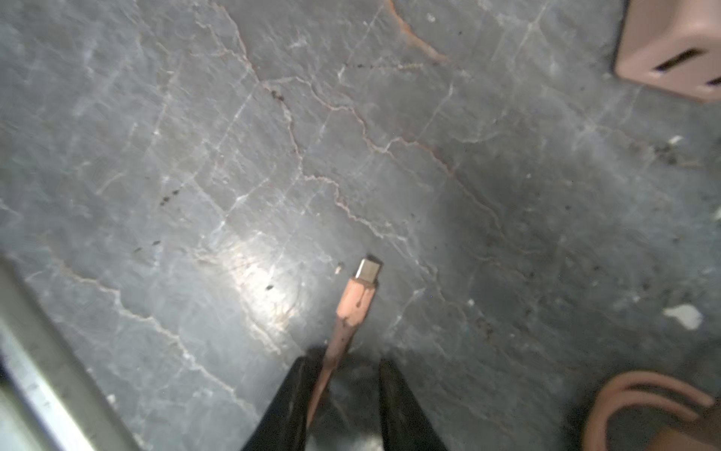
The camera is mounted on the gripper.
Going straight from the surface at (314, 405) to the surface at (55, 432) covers 11.5 centimetres.
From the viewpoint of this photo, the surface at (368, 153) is 9.8 centimetres away.
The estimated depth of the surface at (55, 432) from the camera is 10.0 centimetres.
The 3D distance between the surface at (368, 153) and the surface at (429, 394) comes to 8.9 centimetres.
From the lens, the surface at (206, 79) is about 10.1 centimetres away.
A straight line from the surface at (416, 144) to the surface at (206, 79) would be 8.7 centimetres long.
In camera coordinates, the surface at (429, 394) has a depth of 9.5 centimetres.
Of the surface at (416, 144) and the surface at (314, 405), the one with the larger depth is the surface at (416, 144).
